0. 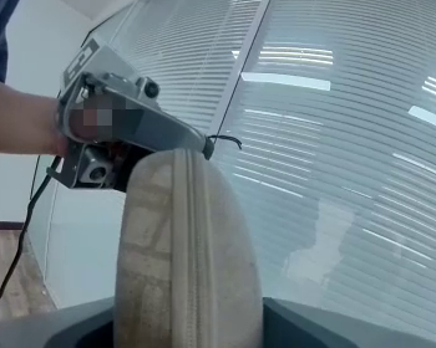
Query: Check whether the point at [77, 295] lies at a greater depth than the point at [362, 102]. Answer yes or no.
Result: Yes
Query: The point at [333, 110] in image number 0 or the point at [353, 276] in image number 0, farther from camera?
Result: The point at [333, 110] in image number 0
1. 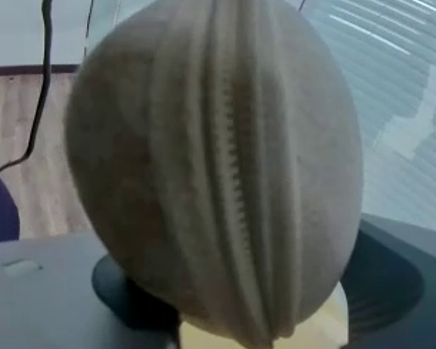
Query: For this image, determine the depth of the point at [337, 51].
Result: Approximately 13.3 inches
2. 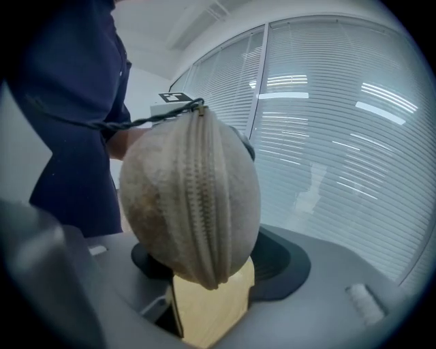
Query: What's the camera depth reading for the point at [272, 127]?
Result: Approximately 16.8 inches
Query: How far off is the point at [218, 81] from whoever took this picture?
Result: Approximately 27.5 inches
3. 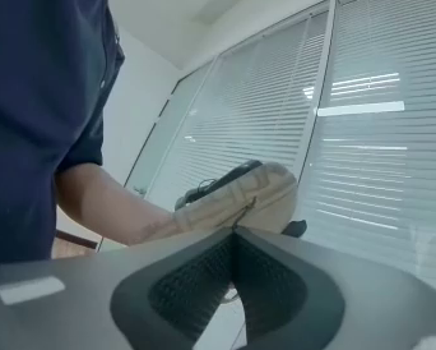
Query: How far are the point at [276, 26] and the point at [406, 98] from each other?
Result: Approximately 39.5 inches
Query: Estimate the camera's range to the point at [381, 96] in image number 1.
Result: Approximately 12.3 inches
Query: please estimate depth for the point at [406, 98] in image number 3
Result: Approximately 14.0 inches
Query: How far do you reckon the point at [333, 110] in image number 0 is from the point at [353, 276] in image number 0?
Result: Approximately 16.0 inches
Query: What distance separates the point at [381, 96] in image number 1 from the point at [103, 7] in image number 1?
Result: Approximately 73.2 inches
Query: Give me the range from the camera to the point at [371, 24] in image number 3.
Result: Approximately 18.5 inches
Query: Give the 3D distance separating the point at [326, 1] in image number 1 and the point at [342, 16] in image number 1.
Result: Approximately 2.0 inches
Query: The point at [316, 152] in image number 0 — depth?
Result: Approximately 17.7 inches
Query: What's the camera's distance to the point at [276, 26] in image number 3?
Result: Approximately 38.6 inches
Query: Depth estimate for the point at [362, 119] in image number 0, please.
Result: Approximately 16.3 inches
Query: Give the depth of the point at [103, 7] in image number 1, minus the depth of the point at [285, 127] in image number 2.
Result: 34.9 inches
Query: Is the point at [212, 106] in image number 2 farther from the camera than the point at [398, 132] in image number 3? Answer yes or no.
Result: Yes
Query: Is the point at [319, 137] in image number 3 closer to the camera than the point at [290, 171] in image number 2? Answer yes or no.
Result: No
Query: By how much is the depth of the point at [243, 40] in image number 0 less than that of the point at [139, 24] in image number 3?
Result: 67.8 inches
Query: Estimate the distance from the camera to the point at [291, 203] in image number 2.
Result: Approximately 14.5 inches
